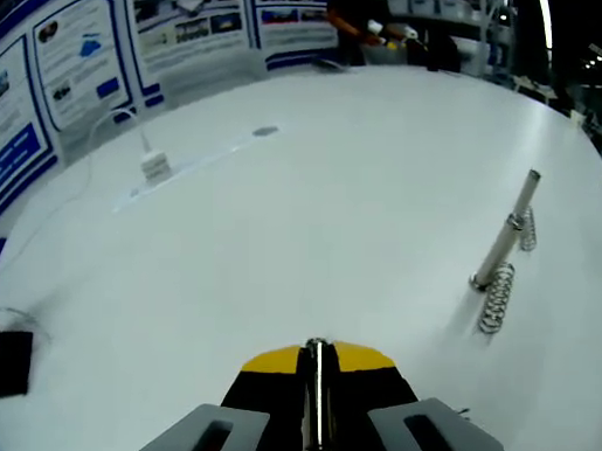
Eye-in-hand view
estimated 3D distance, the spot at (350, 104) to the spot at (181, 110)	54.0 centimetres
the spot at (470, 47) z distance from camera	137.3 centimetres
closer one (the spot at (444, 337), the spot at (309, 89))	the spot at (444, 337)
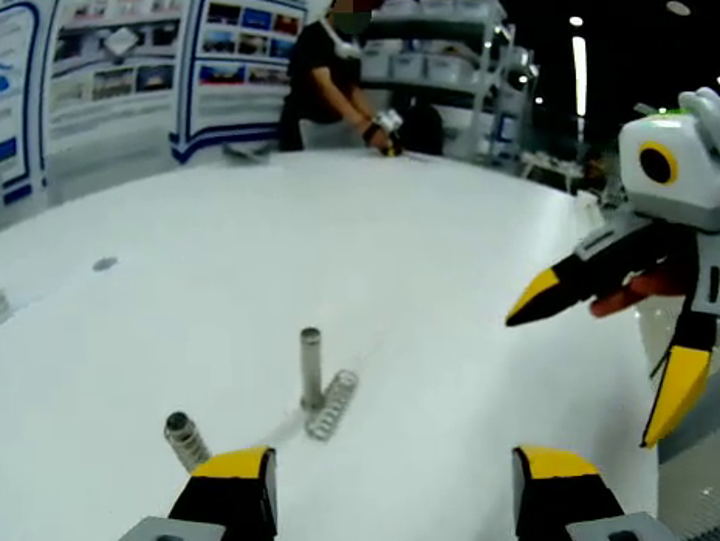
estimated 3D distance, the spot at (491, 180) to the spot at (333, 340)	110.7 centimetres
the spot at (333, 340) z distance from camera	25.7 centimetres
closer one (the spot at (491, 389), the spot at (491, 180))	the spot at (491, 389)
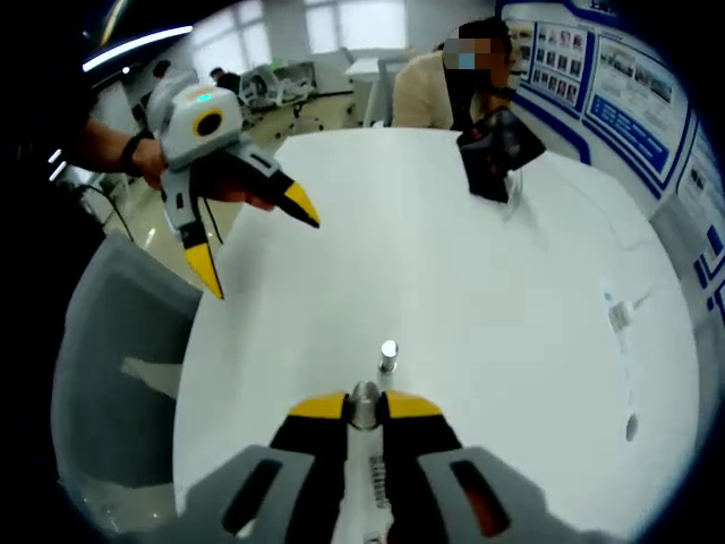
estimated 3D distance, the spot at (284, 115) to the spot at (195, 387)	384.5 centimetres
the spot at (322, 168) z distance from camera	39.8 centimetres
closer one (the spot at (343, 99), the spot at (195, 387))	the spot at (195, 387)
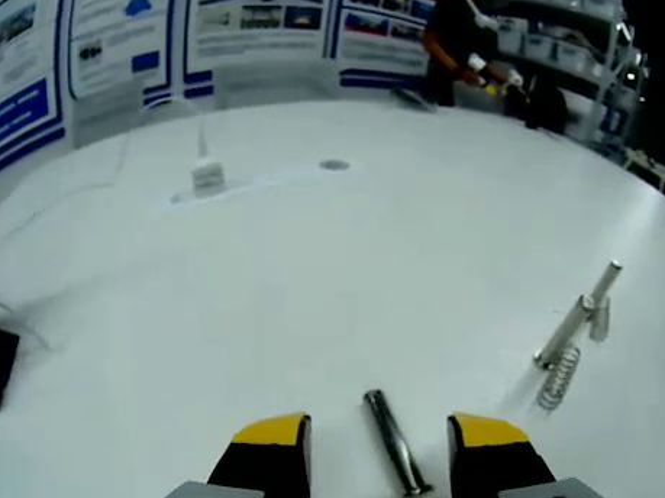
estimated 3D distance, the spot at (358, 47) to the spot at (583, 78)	164.3 centimetres
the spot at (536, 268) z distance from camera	24.2 centimetres
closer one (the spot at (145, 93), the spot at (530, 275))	the spot at (530, 275)
